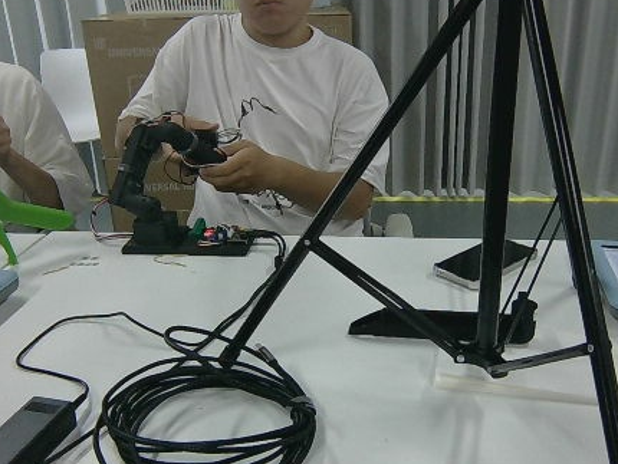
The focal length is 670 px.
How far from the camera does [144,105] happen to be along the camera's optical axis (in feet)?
4.835

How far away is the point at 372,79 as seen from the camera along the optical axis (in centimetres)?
145.5

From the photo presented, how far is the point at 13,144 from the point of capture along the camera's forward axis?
145.2cm

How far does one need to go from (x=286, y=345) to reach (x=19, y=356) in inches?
12.24

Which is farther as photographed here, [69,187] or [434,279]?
[69,187]

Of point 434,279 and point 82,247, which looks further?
point 82,247

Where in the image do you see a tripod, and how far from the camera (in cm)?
[506, 168], 60.7 cm

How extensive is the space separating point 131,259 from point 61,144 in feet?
1.929

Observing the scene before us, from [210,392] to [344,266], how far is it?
199mm

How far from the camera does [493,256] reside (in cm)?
64.1

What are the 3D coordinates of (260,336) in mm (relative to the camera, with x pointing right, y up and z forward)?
(-59, -129, 825)

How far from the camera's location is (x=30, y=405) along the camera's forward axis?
2.187 ft

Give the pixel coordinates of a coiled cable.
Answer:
(204,434)

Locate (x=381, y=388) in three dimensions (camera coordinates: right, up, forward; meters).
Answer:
(0.078, -0.168, 0.708)

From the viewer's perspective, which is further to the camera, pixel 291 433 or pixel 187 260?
pixel 187 260

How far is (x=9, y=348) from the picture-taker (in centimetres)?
82.5

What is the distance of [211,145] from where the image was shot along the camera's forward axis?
48.22 inches

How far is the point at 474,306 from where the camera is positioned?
86.4 cm

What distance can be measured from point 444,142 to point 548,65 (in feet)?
9.294
